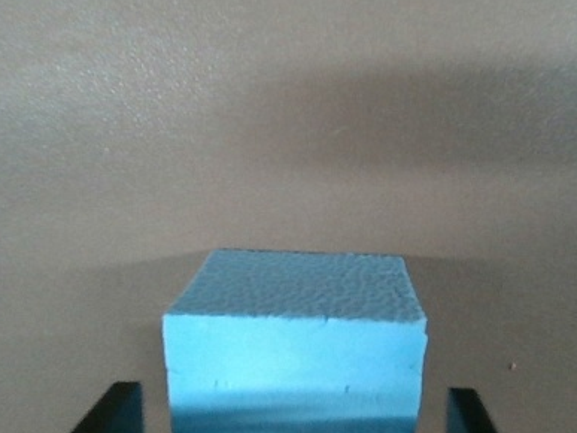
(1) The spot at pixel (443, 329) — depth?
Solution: about 0.183 m
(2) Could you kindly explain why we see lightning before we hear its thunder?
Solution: Light travels much faster than sound, so the flash reaches us first.
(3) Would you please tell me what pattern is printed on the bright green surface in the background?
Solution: The surface is actually a plain brownish grey, with no printed pattern to be seen.
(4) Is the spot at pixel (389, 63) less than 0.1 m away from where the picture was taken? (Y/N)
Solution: N
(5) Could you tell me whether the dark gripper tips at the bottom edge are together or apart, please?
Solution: Spread apart
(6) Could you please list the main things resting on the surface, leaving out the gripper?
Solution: Just a light blue block
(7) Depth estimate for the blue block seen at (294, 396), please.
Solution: about 0.123 m
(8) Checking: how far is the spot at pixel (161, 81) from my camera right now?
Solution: about 0.174 m
